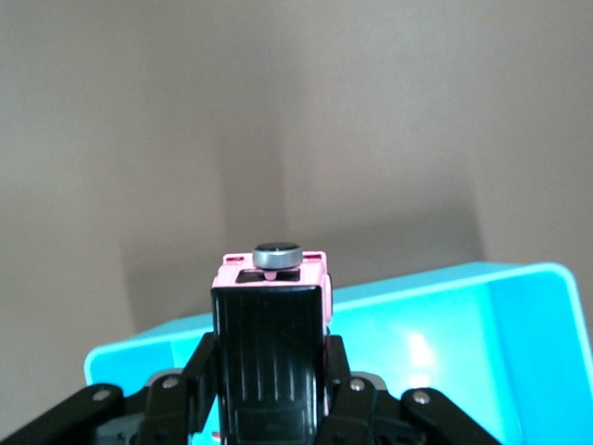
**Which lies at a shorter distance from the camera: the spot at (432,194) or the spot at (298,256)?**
spot at (298,256)

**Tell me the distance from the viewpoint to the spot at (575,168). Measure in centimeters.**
30.8

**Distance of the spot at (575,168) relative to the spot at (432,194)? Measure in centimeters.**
12.4

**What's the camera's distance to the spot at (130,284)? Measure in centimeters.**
34.6

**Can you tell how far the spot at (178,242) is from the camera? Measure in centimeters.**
34.1

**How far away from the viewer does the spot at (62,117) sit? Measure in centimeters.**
35.1

